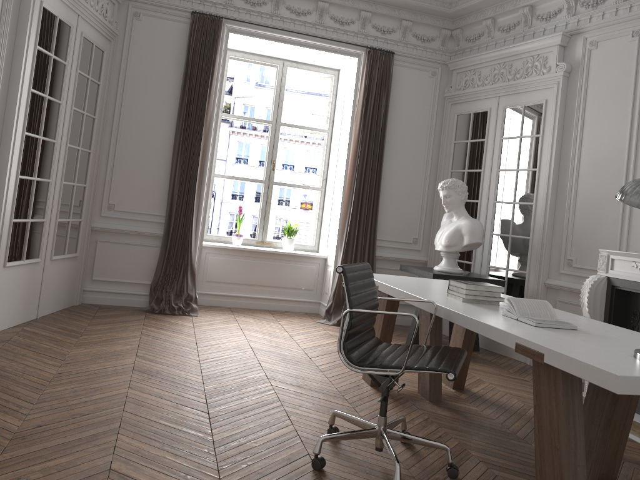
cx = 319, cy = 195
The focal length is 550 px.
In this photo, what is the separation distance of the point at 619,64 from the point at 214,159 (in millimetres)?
4300

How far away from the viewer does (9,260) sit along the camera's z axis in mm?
4180

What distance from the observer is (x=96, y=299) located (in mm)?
5575

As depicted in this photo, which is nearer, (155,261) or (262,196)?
(155,261)

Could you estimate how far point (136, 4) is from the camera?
5.73 m

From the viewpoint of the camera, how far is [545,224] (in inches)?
203

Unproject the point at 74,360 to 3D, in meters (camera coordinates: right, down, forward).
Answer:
(-1.63, 1.10, 3.67)

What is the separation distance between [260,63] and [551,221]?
3.86m

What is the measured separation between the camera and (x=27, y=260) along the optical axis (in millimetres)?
4418

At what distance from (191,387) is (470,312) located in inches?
70.0

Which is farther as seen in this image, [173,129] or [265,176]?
[265,176]

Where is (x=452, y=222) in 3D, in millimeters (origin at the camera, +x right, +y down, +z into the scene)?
(1296, 264, 5391)

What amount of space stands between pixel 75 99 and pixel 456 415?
13.3 ft

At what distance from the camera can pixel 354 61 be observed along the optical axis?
21.3ft

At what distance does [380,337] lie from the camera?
3.81 m

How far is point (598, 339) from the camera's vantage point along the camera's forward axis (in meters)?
2.37

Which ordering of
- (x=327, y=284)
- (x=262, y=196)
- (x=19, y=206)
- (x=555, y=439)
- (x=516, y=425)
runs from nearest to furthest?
(x=555, y=439), (x=516, y=425), (x=19, y=206), (x=327, y=284), (x=262, y=196)

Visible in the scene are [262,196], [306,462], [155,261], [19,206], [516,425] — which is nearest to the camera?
[306,462]

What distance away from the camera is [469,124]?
619 centimetres

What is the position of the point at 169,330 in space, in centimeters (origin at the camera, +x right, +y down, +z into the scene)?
(-132, 118, 483)

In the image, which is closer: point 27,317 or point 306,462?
point 306,462

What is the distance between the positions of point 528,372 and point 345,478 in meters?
2.96

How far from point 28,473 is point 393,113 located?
17.0ft
